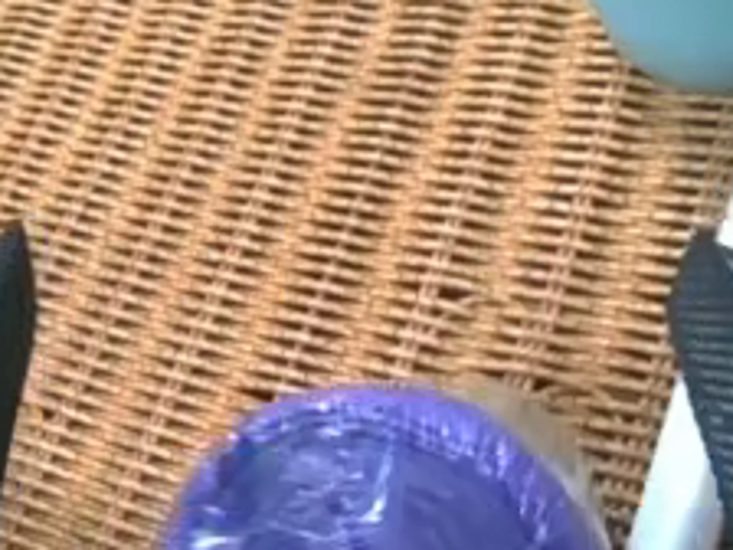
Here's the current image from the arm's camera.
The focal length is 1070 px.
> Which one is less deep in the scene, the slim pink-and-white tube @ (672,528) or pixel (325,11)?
slim pink-and-white tube @ (672,528)
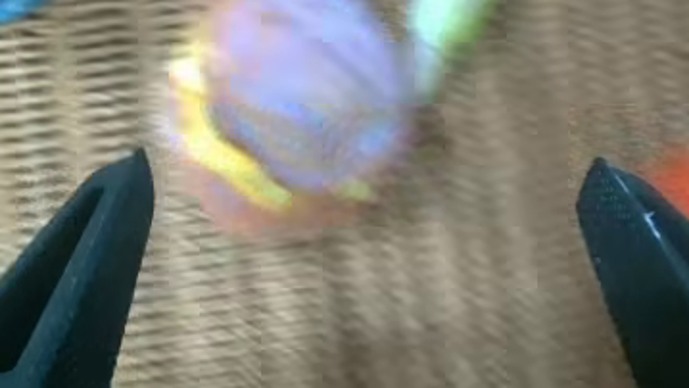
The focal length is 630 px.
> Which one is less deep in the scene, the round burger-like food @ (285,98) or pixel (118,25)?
round burger-like food @ (285,98)
